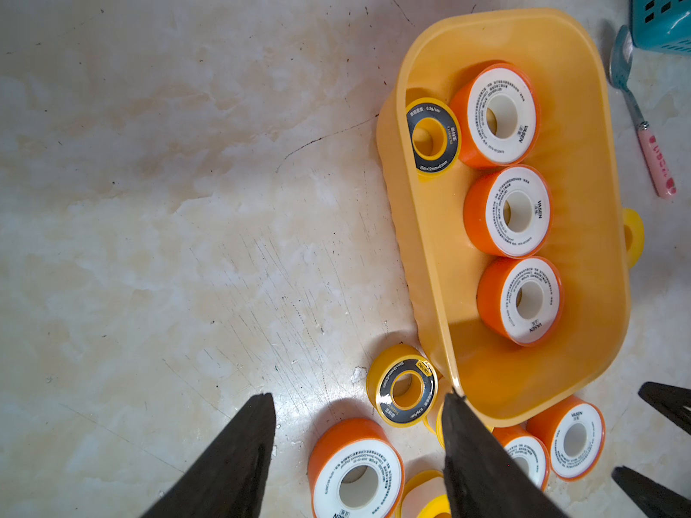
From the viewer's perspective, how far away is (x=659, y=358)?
329 millimetres

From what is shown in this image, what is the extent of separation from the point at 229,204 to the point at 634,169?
1.284ft

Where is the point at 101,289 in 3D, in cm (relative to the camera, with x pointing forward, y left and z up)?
(17.8, 14.7, -1.7)

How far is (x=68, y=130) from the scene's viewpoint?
16.7 centimetres

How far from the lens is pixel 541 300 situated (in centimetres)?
24.7

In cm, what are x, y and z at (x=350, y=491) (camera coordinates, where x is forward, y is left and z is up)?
(21.4, -0.4, -15.8)

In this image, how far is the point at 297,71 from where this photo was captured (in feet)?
0.647

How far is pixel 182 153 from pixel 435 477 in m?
0.307

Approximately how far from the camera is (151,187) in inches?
7.09

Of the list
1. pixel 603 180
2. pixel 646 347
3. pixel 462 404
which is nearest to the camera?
pixel 462 404

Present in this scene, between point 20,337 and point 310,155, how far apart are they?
7.81 inches

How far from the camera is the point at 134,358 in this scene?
186 mm

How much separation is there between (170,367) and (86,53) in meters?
0.181

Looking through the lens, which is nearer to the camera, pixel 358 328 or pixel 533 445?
pixel 358 328

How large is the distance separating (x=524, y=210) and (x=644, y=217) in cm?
18.1

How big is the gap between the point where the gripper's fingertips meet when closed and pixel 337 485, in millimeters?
146

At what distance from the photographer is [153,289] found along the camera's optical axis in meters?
0.185

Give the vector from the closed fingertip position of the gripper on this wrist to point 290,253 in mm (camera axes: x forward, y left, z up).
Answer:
(110, 41, 52)

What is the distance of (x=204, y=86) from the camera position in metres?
0.183

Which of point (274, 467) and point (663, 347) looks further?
point (663, 347)

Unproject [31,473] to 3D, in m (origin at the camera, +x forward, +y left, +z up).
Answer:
(0.178, 0.185, -0.118)

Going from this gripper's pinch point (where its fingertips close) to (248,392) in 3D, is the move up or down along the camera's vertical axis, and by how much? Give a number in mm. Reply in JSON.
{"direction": "down", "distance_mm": 39}

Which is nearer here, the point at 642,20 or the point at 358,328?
the point at 358,328

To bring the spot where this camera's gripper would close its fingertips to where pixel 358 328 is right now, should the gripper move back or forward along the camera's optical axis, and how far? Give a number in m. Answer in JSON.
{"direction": "forward", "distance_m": 0.129}

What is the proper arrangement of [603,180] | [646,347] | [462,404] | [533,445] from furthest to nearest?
[646,347]
[533,445]
[603,180]
[462,404]

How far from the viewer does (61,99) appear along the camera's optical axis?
0.539ft
